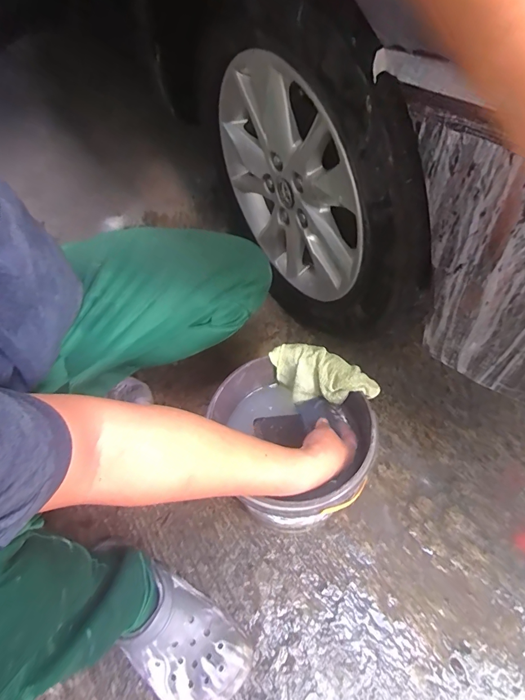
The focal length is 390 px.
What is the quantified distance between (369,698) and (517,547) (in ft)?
1.043

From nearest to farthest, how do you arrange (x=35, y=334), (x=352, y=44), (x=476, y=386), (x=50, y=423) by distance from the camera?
(x=50, y=423) < (x=35, y=334) < (x=352, y=44) < (x=476, y=386)

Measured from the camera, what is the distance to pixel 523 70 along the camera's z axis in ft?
0.508

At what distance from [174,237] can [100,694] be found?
64.9cm

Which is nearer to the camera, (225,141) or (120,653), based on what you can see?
(120,653)

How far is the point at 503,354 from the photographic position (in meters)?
0.398

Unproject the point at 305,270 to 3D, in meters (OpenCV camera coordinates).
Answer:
(0.095, -0.174, 0.850)

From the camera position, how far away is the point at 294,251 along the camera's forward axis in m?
0.826

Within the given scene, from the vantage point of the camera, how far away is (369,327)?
650 millimetres

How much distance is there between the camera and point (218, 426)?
0.413 metres

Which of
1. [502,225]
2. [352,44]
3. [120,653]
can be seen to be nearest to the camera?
[502,225]

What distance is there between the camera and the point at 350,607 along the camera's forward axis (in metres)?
0.587

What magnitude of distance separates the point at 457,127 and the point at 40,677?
1.740 ft

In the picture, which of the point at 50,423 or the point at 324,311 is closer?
the point at 50,423

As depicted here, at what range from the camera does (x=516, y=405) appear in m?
0.748

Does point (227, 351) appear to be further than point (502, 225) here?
Yes

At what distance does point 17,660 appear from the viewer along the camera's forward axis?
0.833 feet

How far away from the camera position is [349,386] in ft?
1.769

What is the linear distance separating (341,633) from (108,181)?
4.677 ft

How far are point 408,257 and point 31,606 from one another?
1.702 feet

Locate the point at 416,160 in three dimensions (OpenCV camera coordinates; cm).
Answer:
(17.4, -21.4, 43.6)

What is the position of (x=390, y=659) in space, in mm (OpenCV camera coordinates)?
(181, 437, 545)

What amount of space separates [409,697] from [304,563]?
207 millimetres
